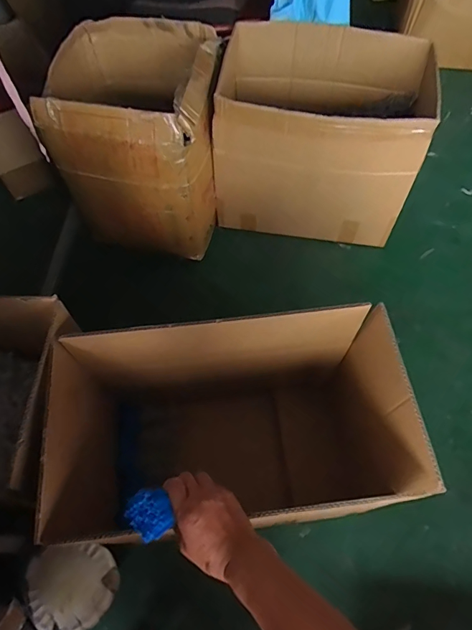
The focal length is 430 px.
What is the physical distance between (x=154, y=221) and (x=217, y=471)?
69.4 centimetres

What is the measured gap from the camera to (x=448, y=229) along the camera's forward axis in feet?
4.44

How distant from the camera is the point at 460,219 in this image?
136.9 cm

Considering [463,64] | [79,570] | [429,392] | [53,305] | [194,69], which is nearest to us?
[53,305]

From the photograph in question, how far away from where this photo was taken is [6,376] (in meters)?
0.89

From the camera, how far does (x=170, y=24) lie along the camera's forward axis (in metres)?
1.06

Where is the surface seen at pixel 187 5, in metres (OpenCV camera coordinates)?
(-0.122, -0.777, 1.076)

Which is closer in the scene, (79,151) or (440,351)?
(79,151)

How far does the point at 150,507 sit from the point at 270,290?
884 mm

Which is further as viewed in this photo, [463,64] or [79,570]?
[463,64]

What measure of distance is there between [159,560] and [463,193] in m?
1.39

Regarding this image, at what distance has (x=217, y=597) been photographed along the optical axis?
2.924 feet

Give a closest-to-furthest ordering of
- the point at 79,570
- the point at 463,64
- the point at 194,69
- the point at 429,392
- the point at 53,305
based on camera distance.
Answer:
the point at 53,305
the point at 79,570
the point at 194,69
the point at 429,392
the point at 463,64

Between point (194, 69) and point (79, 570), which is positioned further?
point (194, 69)

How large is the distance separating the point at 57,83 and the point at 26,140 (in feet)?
0.82

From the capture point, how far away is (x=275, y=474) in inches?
45.77

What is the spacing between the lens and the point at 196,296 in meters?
1.33

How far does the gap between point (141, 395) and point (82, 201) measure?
55.6 cm

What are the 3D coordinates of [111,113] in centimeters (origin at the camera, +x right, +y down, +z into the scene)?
(-27.4, -44.3, 94.3)

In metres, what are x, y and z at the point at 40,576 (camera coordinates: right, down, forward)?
(-0.360, 0.482, 0.789)

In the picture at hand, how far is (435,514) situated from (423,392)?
0.29 metres

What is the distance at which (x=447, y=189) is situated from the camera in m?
1.40

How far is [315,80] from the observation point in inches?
48.08
